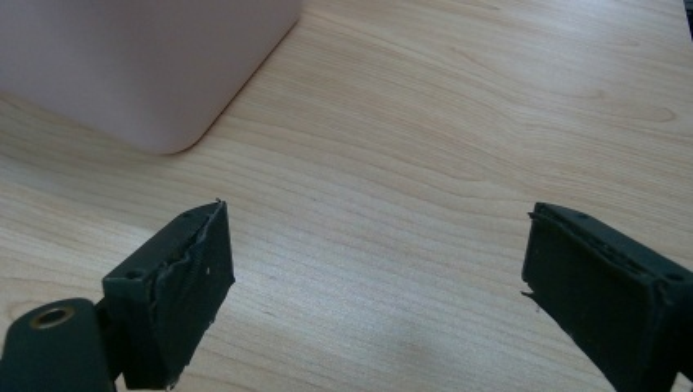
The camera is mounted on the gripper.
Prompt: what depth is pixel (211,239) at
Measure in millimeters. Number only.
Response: 82

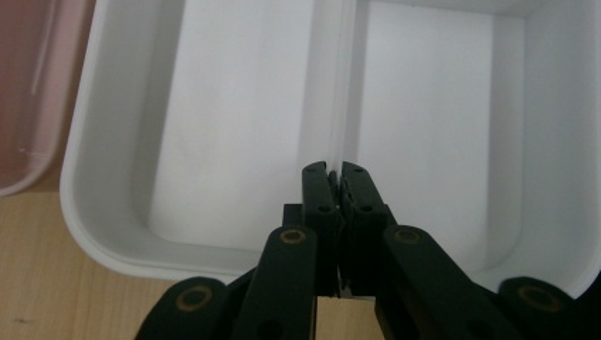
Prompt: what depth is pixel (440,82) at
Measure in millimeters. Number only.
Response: 229

